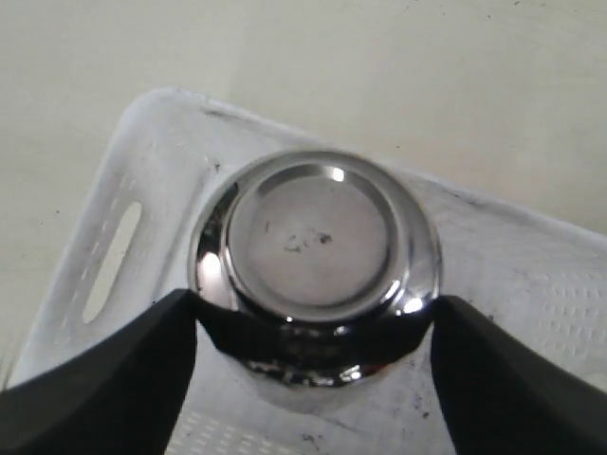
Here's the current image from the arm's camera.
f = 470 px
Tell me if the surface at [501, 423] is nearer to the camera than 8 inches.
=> yes
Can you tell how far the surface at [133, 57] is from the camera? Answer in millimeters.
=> approximately 269 millimeters
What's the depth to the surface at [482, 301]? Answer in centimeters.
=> approximately 24.9 centimeters
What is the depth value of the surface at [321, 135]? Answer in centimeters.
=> approximately 26.1 centimeters
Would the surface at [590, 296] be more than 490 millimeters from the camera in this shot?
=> no
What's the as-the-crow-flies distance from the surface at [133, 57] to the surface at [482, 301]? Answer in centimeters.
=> approximately 23.5 centimeters
